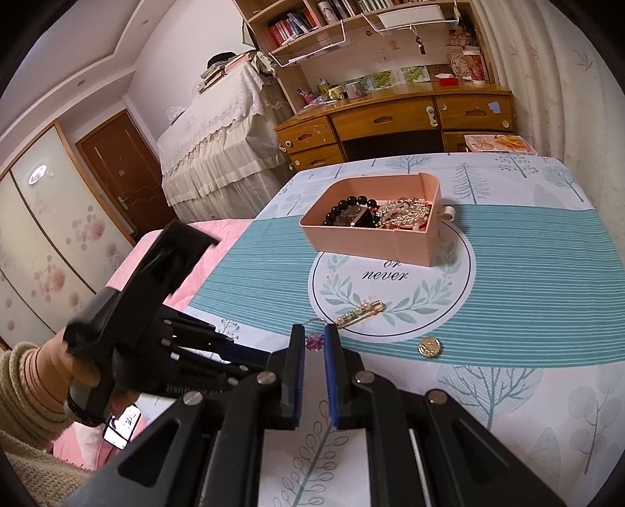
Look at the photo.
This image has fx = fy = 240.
How far does point (181, 393) lie from the point of view of this shot? -> about 11.1 cm
Is it the case that point (490, 422) lies farther from the camera than point (174, 117)? (Y/N) -> N
How far are point (181, 393) and point (174, 117) from each other? -> about 233.2 cm
